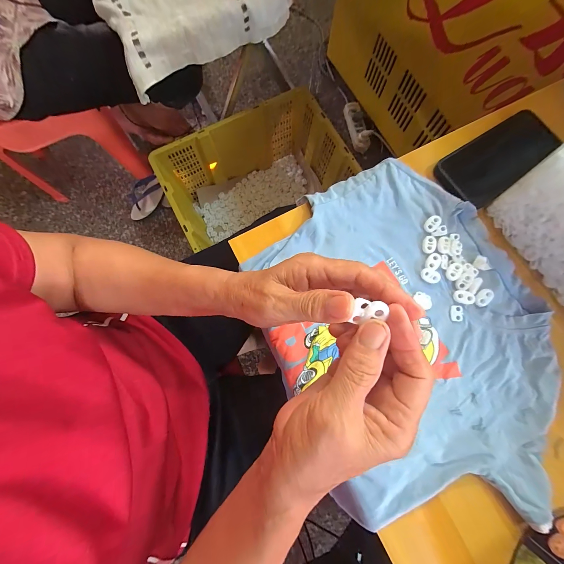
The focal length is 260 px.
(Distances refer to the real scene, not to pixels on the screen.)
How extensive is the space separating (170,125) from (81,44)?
378 mm

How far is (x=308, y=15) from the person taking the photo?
1044 mm

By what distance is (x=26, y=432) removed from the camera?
165 millimetres

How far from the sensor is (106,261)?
0.27 meters

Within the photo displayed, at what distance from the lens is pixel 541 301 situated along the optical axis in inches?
12.14

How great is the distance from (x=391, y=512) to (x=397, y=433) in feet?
0.61

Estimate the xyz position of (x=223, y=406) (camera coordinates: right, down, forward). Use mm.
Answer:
(-88, 188, 390)

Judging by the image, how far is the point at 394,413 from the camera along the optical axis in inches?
6.21

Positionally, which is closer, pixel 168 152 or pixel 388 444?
pixel 388 444

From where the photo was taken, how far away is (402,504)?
0.26 meters

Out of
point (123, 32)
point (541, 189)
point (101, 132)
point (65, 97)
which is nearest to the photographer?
point (541, 189)

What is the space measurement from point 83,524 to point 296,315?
0.20 meters

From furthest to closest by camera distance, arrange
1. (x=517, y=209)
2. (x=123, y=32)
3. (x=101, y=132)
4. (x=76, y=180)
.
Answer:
(x=76, y=180), (x=101, y=132), (x=123, y=32), (x=517, y=209)

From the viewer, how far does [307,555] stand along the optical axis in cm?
44.2

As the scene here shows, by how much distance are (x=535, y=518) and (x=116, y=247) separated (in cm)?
51.1

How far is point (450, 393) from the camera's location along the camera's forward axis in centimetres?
29.0

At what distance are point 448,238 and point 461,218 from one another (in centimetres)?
3.2

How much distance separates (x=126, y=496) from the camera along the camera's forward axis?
222 millimetres

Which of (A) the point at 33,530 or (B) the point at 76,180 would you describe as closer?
(A) the point at 33,530

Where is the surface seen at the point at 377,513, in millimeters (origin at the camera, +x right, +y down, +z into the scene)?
(97, 235, 262)

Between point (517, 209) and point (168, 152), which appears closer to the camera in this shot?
point (517, 209)

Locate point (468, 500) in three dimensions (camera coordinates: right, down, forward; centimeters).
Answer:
(19.6, 22.9, 27.1)

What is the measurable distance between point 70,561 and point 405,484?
0.930 feet
